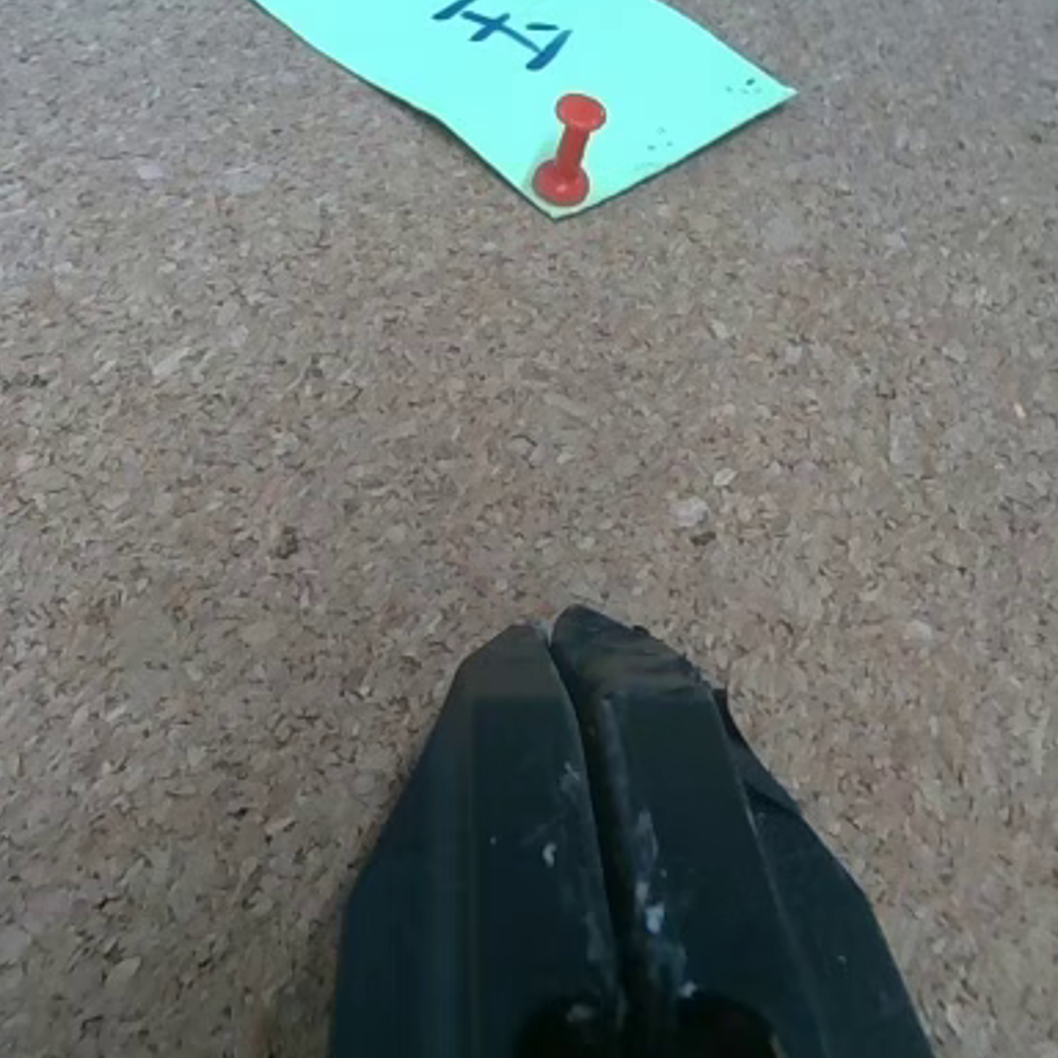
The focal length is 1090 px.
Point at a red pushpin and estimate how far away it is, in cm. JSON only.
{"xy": [566, 147], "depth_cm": 14.4}
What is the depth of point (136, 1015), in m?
0.086
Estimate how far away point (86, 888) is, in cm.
9.1
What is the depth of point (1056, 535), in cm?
12.2
